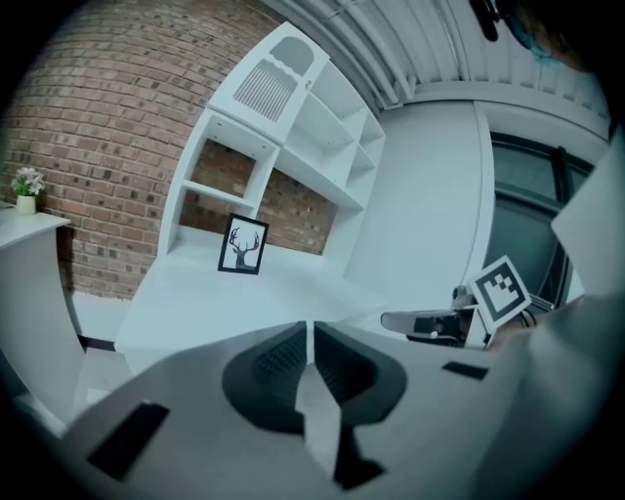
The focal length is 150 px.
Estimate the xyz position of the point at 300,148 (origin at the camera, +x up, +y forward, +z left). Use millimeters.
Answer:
(612, 779, 68)

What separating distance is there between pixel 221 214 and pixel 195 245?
222 millimetres

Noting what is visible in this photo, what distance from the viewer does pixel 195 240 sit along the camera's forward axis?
0.58 meters

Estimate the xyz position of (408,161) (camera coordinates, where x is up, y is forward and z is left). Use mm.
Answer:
(773, 1024, -838)

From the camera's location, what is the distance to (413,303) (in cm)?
89.9

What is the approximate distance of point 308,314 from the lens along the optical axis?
39.0cm

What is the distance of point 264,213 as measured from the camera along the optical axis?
850mm

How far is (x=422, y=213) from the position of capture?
0.93 metres

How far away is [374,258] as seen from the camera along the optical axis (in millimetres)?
1140

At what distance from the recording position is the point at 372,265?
1144 mm

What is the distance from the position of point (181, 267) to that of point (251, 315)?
0.913 feet

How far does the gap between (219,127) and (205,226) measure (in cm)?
46.9

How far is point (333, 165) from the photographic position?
823 mm

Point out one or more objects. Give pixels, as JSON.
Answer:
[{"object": "brick wall", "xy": [106, 128]}]

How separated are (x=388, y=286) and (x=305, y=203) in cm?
88.1

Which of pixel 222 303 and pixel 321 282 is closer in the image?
pixel 222 303

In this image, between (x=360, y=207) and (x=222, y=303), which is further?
(x=360, y=207)

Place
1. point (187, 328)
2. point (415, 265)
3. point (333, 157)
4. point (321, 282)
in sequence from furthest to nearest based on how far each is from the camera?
point (415, 265) → point (333, 157) → point (321, 282) → point (187, 328)
